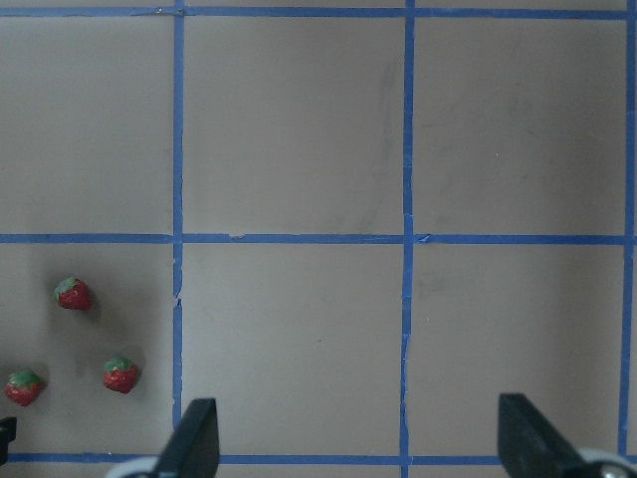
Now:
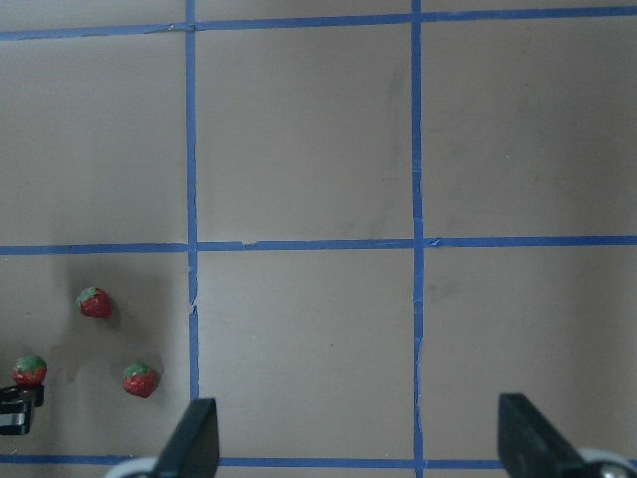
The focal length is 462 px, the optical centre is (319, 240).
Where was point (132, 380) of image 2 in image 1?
[113, 375]
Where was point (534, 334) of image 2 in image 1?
[520, 331]
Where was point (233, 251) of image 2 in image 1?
[220, 243]
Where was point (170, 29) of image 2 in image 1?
[158, 12]
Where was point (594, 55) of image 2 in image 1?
[583, 57]
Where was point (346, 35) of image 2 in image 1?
[340, 27]
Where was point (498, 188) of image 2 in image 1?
[487, 186]
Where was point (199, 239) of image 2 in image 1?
[185, 230]
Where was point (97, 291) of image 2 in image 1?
[76, 282]
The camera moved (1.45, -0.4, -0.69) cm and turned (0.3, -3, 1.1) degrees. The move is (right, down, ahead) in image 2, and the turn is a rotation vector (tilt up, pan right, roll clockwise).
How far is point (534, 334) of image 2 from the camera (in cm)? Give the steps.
In image 1: (520, 331)
Lens distortion: small
Without the rotation = (520, 331) rotated by (-0.3, 3, -1.1) degrees = (551, 332)
Parallax in x = 551 - 534 = 17 px
Pixels from centre = 551 - 319 = 232 px
Depth = (focal length * move right - pixels from centre * move ahead) / parallax = (462 * 1.45 - 232 * (-0.69)) / 17 = (669.9 - (-160.08)) / 17 = 829.98 / 17 = 48.8 cm
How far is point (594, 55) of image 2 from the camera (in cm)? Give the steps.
In image 1: (583, 57)
Lens distortion: small
Without the rotation = (583, 57) rotated by (-0.3, 3, -1.1) degrees = (612, 49)
Parallax in x = 612 - 594 = 18 px
Pixels from centre = 612 - 319 = 293 px
Depth = (focal length * move right - pixels from centre * move ahead) / parallax = (462 * 1.45 - 293 * (-0.69)) / 18 = (669.9 - (-202.17)) / 18 = 872.07 / 18 = 48.4 cm
